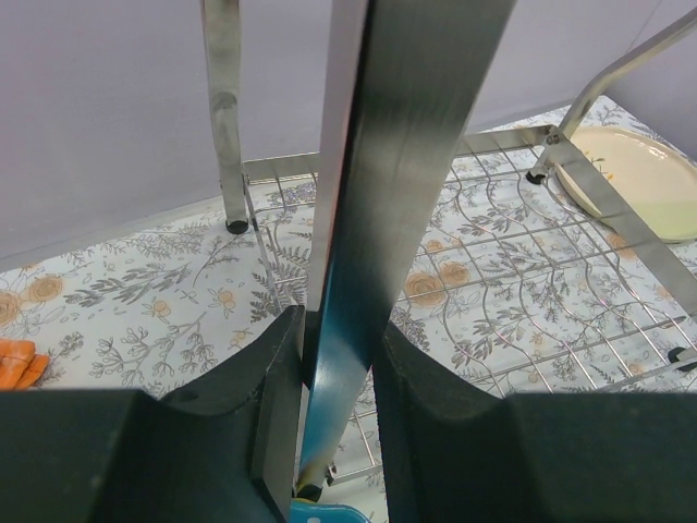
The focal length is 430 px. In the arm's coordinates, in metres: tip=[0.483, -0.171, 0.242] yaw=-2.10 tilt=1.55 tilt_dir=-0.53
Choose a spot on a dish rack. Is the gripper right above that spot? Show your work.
Dish rack: at (494, 277)
Going straight down, the gripper lands at: (301, 469)
Error right in the picture ≈ 0.190 m
Error up in the picture ≈ 0.191 m
Picture right, in the arm's axes = (cos(yaw), sin(yaw)) = (cos(-2.10), sin(-2.10)) = (-0.505, -0.863)
Picture up, in the arm's axes = (-sin(yaw), cos(yaw)) = (0.863, -0.505)
Move = error right * picture right + error up * picture up = 0.190 * (-0.505, -0.863) + 0.191 * (0.863, -0.505) = (0.069, -0.260) m
Target = tip + move = (0.483, -0.171) + (0.069, -0.260) = (0.552, -0.431) m
Distance to move = sqrt(0.069^2 + (-0.260)^2) = 0.269 m
Lined up (within 0.02 m)? 0.269 >= 0.02, so no
